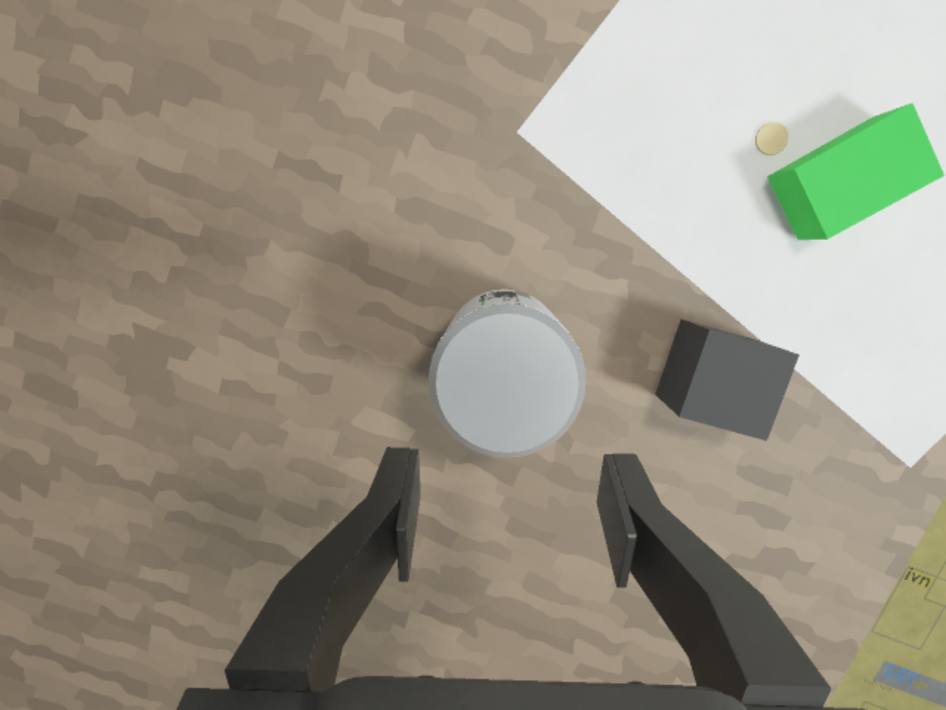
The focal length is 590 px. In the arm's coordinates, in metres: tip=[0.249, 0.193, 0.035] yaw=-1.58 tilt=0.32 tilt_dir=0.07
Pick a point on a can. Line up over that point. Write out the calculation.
Can: pixel (506, 376)
Where the gripper would land: (504, 389)
Offset right in the picture ≈ 0.001 m
Offset up in the picture ≈ 0.006 m
Picture right, in the arm's axes = (cos(yaw), sin(yaw)) = (cos(-1.58), sin(-1.58)) = (-0.009, -1.000)
Picture up, in the arm's axes = (-sin(yaw), cos(yaw)) = (1.000, -0.009)
Move = offset right × picture right + offset up × picture up = 0.001 × (-0.009, -1.000) + 0.006 × (1.000, -0.009) = (0.006, -0.001) m
Goal = tip + move = (0.249, 0.193) + (0.006, -0.001) = (0.255, 0.192) m
Distance to move = √(0.006² + (-0.001)²) = 0.006 m
Lined up before the move (within 0.02 m)? 0.006 < 0.02, so yes
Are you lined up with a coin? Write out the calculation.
Coin: pixel (772, 138)
Where the gripper would land: (504, 389)
Offset right in the picture ≈ 0.157 m
Offset up in the picture ≈ 0.133 m
Picture right, in the arm's axes = (cos(yaw), sin(yaw)) = (cos(-1.58), sin(-1.58)) = (-0.009, -1.000)
Picture up, in the arm's axes = (-sin(yaw), cos(yaw)) = (1.000, -0.009)
Move = offset right × picture right + offset up × picture up = 0.157 × (-0.009, -1.000) + 0.133 × (1.000, -0.009) = (0.132, -0.158) m
Goal = tip + move = (0.249, 0.193) + (0.132, -0.158) = (0.381, 0.035) m
Distance to move = √(0.132² + (-0.158)²) = 0.206 m
Lined up (within 0.02 m)? 0.206 ≥ 0.02, so no
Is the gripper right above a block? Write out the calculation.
Block: pixel (725, 379)
Where the gripper would land: (504, 389)
Offset right in the picture ≈ 0.124 m
Offset up in the picture ≈ -0.004 m
Picture right, in the arm's axes = (cos(yaw), sin(yaw)) = (cos(-1.58), sin(-1.58)) = (-0.009, -1.000)
Picture up, in the arm's axes = (-sin(yaw), cos(yaw)) = (1.000, -0.009)
Move = offset right × picture right + offset up × picture up = 0.124 × (-0.009, -1.000) + (-0.004) × (1.000, -0.009) = (-0.005, -0.124) m
Goal = tip + move = (0.249, 0.193) + (-0.005, -0.124) = (0.244, 0.069) m
Distance to move = √((-0.005)² + (-0.124)²) = 0.124 m
Lined up (within 0.02 m)? 0.124 ≥ 0.02, so no
